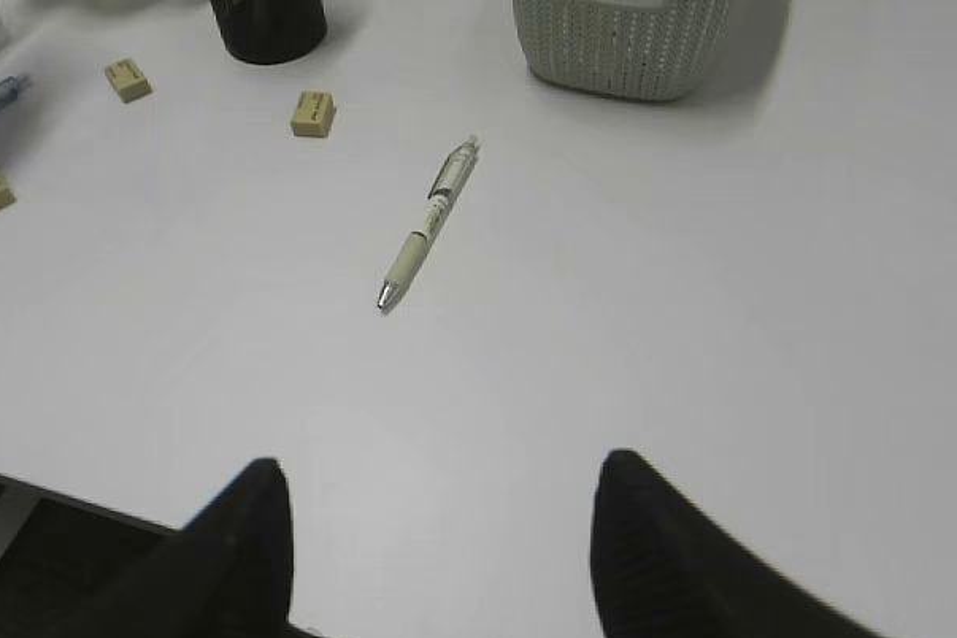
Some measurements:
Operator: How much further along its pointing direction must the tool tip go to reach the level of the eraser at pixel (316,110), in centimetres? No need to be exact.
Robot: about 43 centimetres
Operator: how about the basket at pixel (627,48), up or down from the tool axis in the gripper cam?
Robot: up
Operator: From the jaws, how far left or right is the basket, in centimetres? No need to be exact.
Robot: right 12 centimetres
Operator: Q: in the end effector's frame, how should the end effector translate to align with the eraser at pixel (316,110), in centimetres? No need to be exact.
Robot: left 7 centimetres; up 1 centimetre
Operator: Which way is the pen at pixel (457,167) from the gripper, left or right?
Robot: right
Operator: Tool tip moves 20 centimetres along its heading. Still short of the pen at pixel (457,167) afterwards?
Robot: yes
